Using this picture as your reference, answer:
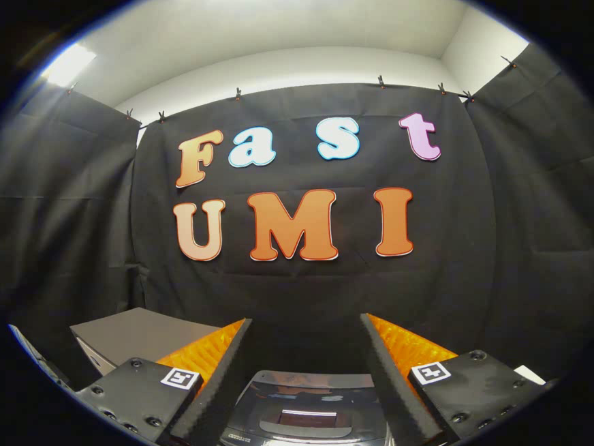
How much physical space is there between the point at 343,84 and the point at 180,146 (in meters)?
1.008

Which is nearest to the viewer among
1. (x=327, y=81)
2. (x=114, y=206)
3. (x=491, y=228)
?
(x=491, y=228)

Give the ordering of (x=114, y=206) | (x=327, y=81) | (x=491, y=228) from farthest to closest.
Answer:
(x=327, y=81) → (x=114, y=206) → (x=491, y=228)

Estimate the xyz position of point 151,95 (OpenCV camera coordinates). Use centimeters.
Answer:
(-126.2, -128.0, 128.9)

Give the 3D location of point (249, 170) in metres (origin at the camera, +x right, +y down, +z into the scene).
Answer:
(-0.219, -0.277, 0.991)

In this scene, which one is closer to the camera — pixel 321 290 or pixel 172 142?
pixel 321 290

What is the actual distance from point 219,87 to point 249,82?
0.231 metres

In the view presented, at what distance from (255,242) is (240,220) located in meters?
0.128

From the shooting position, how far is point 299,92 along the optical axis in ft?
3.423

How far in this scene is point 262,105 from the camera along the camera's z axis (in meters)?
1.071

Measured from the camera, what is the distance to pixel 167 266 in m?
1.039

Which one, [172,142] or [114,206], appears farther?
[172,142]

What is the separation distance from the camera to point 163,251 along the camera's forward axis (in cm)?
104.8

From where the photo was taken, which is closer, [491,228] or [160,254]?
[491,228]

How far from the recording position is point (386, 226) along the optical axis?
844 mm

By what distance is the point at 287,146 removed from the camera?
3.215ft

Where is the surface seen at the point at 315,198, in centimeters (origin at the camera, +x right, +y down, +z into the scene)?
(7.5, -11.6, 89.4)

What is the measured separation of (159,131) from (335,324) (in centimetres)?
161.8

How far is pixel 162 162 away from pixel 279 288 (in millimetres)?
1047

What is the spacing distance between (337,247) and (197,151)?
36.18 inches

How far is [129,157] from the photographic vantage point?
1059mm

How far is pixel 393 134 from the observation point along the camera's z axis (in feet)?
2.915

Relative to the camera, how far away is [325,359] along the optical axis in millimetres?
833
